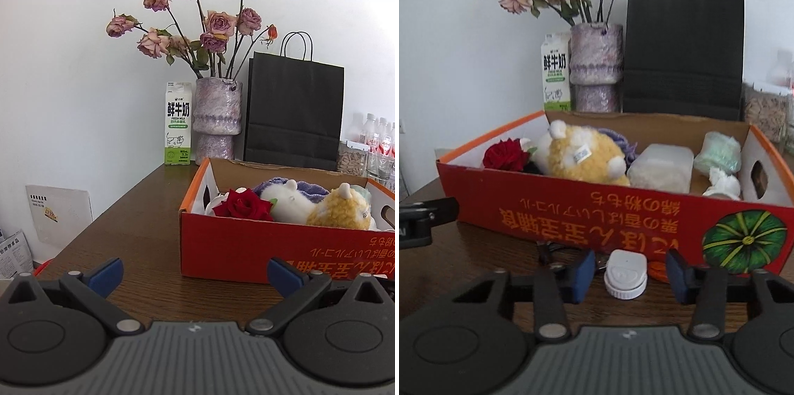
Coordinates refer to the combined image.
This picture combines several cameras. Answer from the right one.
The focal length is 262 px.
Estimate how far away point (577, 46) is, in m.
0.524
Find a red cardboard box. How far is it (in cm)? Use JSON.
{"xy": [595, 216], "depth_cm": 18.4}
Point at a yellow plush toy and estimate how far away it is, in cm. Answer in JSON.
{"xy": [581, 153], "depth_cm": 17.3}
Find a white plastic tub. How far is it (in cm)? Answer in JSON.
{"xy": [661, 167], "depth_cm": 26.9}
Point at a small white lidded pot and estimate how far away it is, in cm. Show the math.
Location: (626, 276)
Edge pixels: (605, 271), (647, 279)
Span in the image = √((647 - 605)² + (279 - 271)²) = 43 px
Actual span ≈ 2.9 cm
Depth = focal length × actual span / span in the image = 262 × 2.9 / 43 = 17.7 cm
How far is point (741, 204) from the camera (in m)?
0.151
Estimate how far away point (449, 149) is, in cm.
97.2
